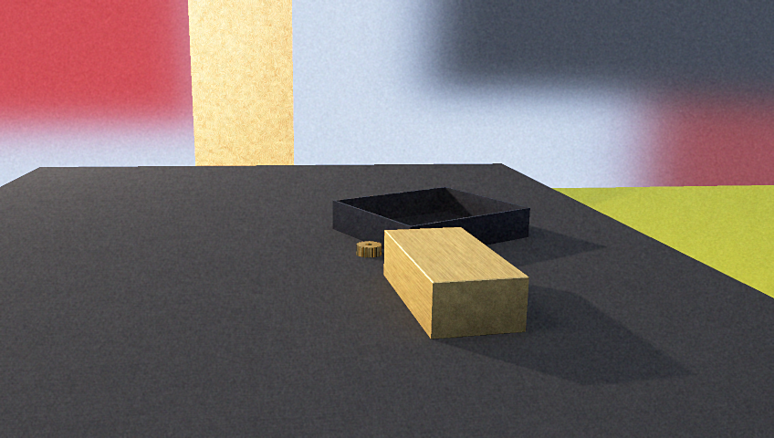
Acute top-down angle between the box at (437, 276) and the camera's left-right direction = 77 degrees
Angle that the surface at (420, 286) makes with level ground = 90 degrees
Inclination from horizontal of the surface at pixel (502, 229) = 90 degrees
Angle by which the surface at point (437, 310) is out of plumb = 0 degrees
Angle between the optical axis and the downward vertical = 77 degrees
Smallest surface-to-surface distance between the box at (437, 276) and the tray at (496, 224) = 6 centimeters
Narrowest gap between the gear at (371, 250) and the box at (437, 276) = 7 centimeters
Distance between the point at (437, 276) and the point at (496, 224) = 33 centimeters
